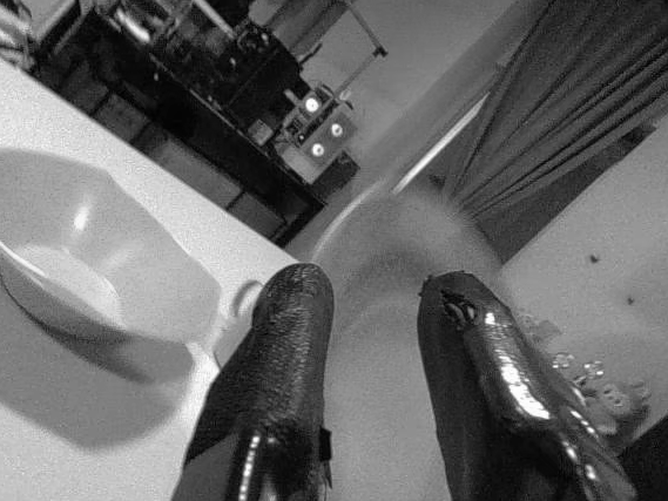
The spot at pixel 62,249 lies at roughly 36 cm from the camera.
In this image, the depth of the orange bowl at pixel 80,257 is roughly 37 cm.
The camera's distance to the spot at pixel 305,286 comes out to 8 cm.
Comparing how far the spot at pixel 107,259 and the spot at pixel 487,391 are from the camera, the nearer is the spot at pixel 487,391.
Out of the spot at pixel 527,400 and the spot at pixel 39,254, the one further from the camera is the spot at pixel 39,254.
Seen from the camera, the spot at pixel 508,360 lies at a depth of 7 cm.
